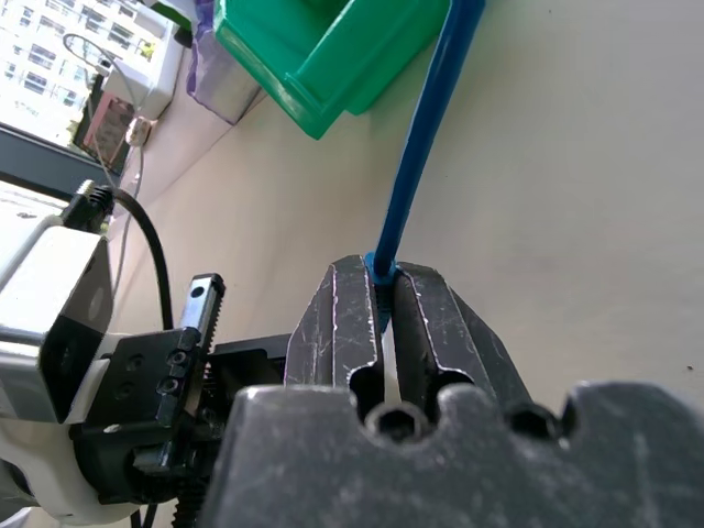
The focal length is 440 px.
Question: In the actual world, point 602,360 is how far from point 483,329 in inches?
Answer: ~2.4 inches

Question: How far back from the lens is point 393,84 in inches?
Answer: ~8.7 inches

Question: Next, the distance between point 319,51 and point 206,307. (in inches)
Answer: ~4.7 inches

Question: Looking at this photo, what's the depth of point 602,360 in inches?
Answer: ~4.4 inches

